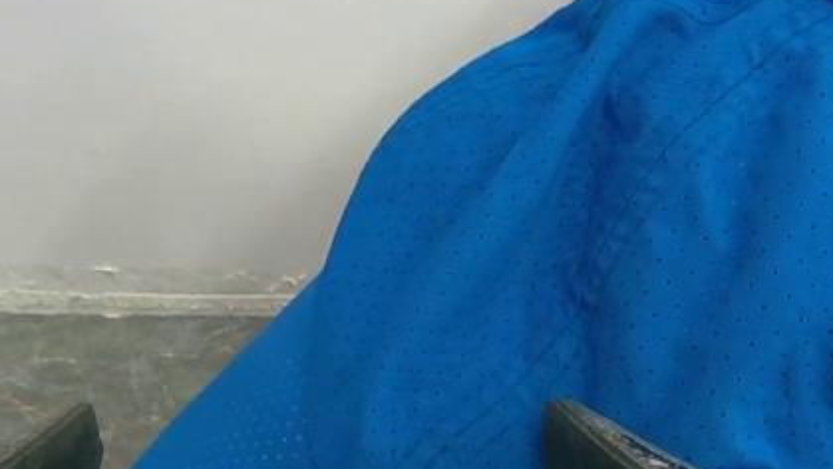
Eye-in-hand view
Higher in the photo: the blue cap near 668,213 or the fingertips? the blue cap near 668,213
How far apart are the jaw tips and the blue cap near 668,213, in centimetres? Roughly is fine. 8 centimetres
